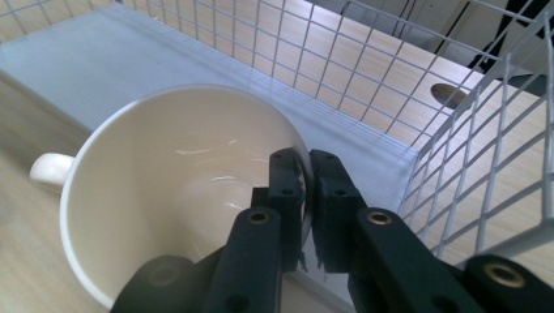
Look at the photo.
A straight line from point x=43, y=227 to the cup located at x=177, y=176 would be 0.112m long.
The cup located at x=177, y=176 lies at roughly 0.163m from the camera.
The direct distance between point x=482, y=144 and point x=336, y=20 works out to 0.264m.
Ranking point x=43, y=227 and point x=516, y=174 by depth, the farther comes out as point x=516, y=174.
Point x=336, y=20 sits 0.426m from the camera.
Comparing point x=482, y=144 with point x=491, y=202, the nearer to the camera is point x=491, y=202.
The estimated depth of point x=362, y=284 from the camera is 0.073m.
